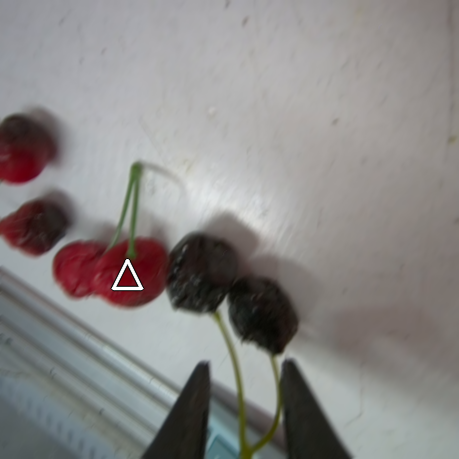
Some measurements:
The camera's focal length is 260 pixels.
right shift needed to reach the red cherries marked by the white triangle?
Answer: No.
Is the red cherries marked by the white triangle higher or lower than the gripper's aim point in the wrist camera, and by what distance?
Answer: Up: 2.6 centimetres.
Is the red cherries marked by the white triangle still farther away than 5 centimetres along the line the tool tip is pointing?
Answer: No.
